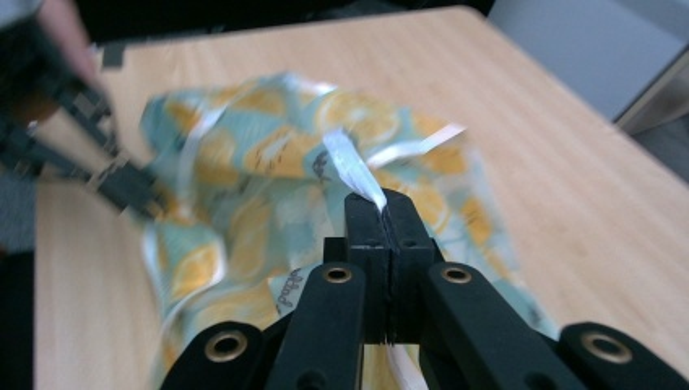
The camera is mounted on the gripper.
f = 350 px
The spot at pixel x=592, y=70 lies at roughly 125.6 centimeters from the camera.
The direct distance between the spot at pixel x=559, y=161 and the spot at pixel x=80, y=173 works out to 42.5 centimeters.
From the lens, the spot at pixel x=634, y=134 is about 140.3 centimeters away.
Checking the spot at pixel x=80, y=173 against the spot at pixel x=405, y=30, the farther from the camera turns out to be the spot at pixel x=405, y=30.
The estimated depth of the spot at pixel x=634, y=166 from the camera is 39.5 centimeters.
For the spot at pixel x=528, y=296 versus the spot at pixel x=559, y=161, closer to the camera is the spot at pixel x=528, y=296.
